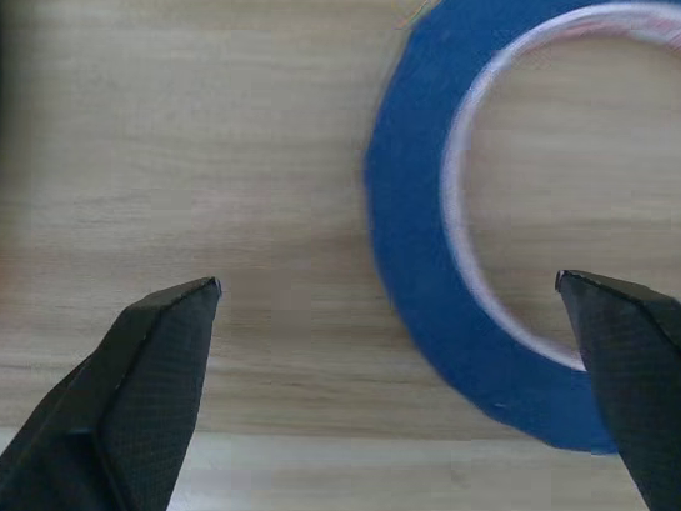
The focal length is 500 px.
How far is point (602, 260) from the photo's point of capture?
0.407 feet

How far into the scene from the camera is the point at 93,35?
11.3cm

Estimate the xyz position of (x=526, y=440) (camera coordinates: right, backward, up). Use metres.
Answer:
(0.046, -0.122, -0.046)

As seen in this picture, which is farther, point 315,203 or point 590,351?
point 315,203

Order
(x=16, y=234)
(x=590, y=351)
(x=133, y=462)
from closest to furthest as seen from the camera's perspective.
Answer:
1. (x=133, y=462)
2. (x=590, y=351)
3. (x=16, y=234)

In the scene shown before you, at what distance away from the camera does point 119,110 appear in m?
0.11

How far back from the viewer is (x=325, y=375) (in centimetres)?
12.1

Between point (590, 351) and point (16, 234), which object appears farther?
point (16, 234)

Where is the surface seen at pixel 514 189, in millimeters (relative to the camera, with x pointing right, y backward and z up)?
(43, -120, 16)

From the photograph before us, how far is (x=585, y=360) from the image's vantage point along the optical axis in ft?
0.31

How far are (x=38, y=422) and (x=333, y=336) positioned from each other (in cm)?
6.9

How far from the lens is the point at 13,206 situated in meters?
0.11

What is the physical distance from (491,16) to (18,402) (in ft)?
0.47

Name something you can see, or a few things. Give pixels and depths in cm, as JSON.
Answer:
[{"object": "tape", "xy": [414, 238], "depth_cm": 11.5}]

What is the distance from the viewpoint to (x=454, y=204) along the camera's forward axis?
0.378ft

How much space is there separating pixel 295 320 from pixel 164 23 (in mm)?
76

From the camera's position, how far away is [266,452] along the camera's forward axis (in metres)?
0.12

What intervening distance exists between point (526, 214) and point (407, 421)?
0.194 feet
